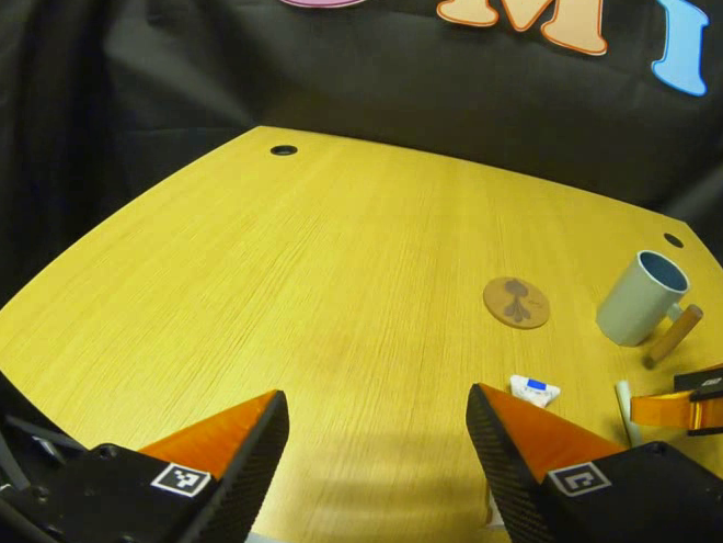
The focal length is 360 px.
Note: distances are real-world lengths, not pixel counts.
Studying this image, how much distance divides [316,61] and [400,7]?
0.215 m

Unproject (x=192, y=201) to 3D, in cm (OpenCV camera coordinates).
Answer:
(-25.1, -11.3, 46.6)

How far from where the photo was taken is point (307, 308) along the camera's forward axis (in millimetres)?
342

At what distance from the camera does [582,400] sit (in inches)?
10.52

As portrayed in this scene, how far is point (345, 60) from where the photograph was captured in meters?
0.581

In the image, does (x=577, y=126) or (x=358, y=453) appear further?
(x=577, y=126)

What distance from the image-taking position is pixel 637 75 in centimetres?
44.0

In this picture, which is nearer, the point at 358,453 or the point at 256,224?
the point at 358,453

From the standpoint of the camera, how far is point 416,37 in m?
0.522

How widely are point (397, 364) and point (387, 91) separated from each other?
1.951 feet

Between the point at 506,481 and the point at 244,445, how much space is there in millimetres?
84

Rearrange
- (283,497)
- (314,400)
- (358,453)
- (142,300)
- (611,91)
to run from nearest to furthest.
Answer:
(283,497) → (358,453) → (314,400) → (142,300) → (611,91)

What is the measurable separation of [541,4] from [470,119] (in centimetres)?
32.9

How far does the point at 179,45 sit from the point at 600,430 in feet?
3.213

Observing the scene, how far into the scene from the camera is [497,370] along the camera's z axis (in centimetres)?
29.9

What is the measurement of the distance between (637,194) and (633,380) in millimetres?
600

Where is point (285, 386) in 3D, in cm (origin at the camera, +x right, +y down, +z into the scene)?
(-6.3, 10.8, 27.0)

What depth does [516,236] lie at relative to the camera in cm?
48.3

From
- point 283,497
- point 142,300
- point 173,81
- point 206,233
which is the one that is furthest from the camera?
point 173,81

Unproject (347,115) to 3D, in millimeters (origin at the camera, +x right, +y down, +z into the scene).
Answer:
(-33, -373, 676)

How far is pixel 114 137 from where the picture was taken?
61.5 centimetres

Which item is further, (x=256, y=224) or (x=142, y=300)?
(x=256, y=224)

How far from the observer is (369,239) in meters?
0.441
